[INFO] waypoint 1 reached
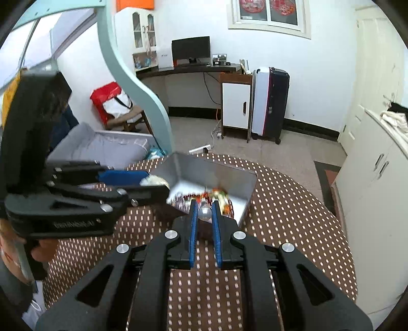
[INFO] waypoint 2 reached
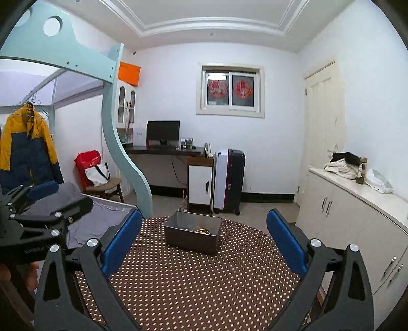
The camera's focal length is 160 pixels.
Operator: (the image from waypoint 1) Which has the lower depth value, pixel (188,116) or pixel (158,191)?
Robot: pixel (158,191)
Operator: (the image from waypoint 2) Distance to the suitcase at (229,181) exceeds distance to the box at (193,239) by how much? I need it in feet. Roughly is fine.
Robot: 5 feet
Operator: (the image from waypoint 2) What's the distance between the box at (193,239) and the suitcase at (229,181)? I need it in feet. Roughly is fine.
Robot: 5 feet
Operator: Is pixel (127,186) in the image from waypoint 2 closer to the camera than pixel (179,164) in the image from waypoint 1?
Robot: no
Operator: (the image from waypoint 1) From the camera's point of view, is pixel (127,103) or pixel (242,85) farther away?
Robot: pixel (127,103)
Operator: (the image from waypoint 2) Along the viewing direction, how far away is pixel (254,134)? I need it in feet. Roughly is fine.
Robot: 7 feet
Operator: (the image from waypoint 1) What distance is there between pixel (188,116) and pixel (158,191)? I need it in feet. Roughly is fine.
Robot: 7 feet
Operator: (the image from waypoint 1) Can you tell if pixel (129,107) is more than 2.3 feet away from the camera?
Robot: yes
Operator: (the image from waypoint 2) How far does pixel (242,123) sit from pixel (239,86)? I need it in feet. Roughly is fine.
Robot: 2 feet
